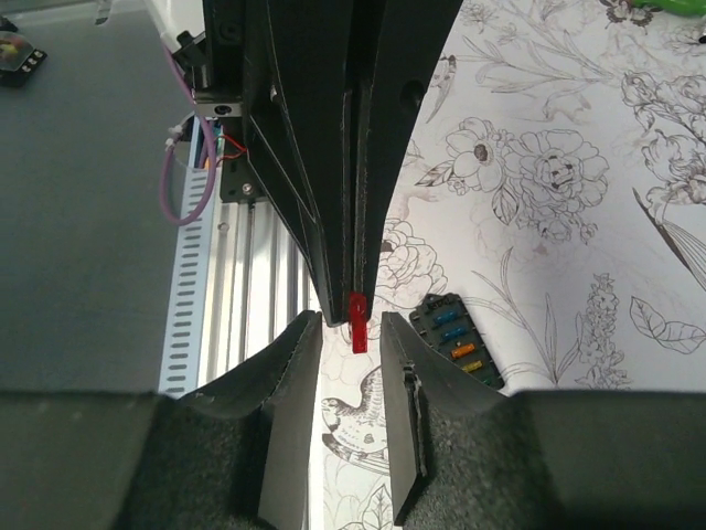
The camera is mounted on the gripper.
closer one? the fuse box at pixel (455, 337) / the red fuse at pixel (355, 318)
the red fuse
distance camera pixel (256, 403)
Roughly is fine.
0.07 m
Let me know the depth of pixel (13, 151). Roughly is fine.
0.57 m
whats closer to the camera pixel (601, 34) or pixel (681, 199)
pixel (681, 199)
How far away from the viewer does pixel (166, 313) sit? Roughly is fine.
0.45 m
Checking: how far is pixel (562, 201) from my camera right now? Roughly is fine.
0.45 m
